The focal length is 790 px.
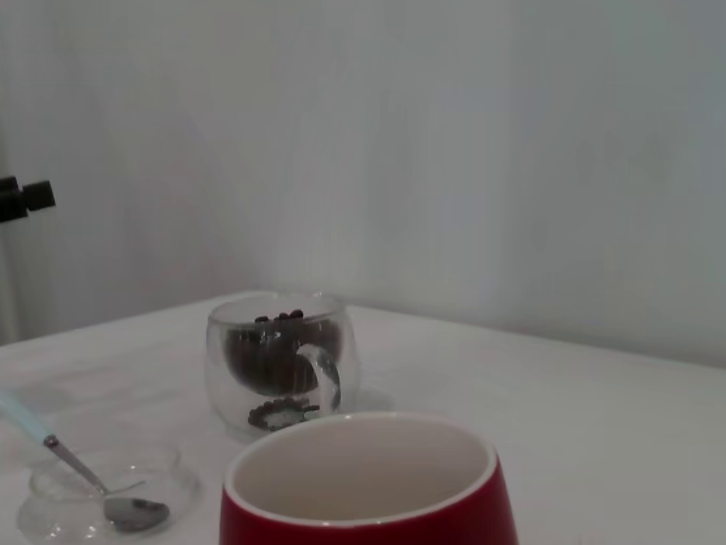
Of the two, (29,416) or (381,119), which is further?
(381,119)

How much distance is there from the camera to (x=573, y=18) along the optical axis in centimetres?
62.2

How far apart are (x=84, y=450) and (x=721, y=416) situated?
0.405 meters

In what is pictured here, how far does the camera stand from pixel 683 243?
595 mm

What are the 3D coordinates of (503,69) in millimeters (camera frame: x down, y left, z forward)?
(-174, -120, 678)

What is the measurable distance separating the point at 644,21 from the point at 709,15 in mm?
47

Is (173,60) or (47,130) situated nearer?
(173,60)

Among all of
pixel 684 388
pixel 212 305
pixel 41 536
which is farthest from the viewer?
pixel 212 305

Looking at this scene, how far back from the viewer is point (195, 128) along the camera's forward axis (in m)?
1.051

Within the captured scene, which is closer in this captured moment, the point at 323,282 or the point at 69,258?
the point at 323,282

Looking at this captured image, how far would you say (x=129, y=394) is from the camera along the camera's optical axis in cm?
63.4

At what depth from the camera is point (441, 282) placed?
0.783 meters

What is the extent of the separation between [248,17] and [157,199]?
0.360m

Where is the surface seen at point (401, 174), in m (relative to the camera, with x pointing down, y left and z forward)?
(-0.099, -0.039, 0.792)

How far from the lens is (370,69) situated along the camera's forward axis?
79.2cm

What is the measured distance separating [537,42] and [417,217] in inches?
8.37

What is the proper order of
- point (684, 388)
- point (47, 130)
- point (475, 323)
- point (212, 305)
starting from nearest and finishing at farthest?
point (684, 388) → point (475, 323) → point (212, 305) → point (47, 130)

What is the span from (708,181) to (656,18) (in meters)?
0.124

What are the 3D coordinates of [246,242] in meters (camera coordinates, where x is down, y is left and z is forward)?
(-0.039, 0.151, 1.023)

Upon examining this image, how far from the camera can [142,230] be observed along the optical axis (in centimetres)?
122.4

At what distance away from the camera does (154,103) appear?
1115 mm

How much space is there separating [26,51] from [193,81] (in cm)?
53.3

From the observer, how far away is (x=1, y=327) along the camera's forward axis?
5.891 ft
